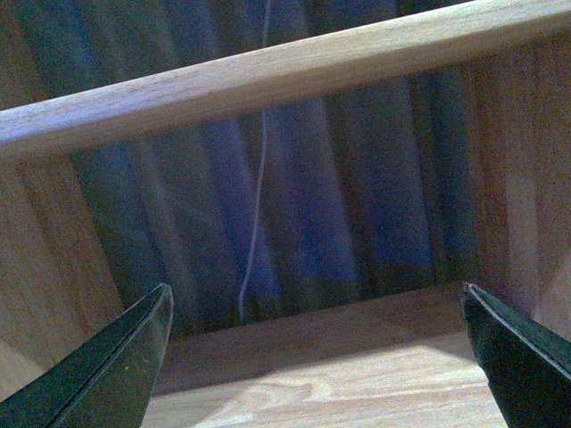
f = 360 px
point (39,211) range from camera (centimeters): 41.4
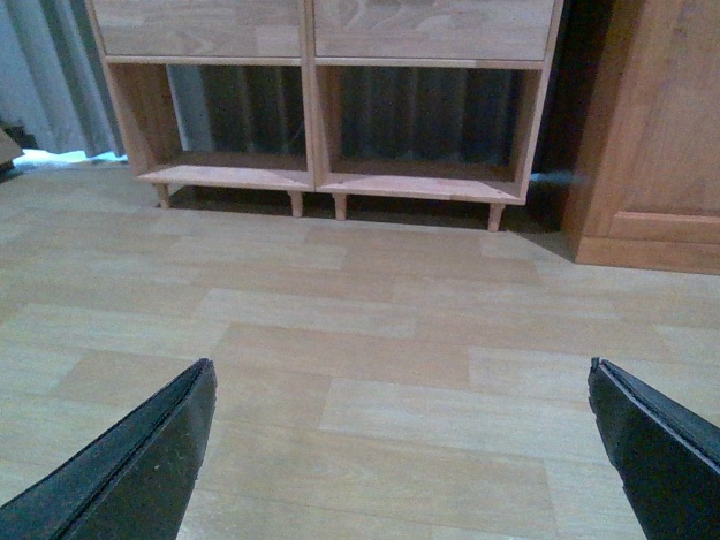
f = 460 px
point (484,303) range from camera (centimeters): 99.9
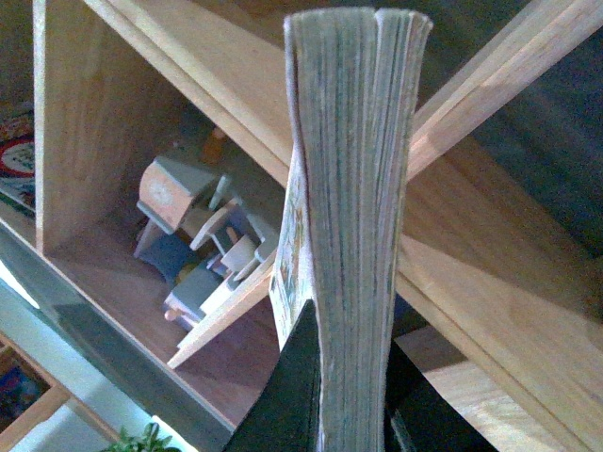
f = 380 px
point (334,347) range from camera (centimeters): 6.6
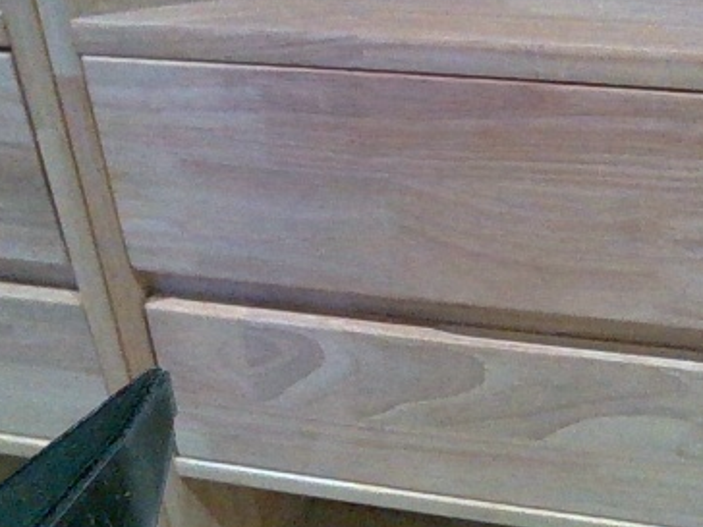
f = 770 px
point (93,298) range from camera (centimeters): 49.3
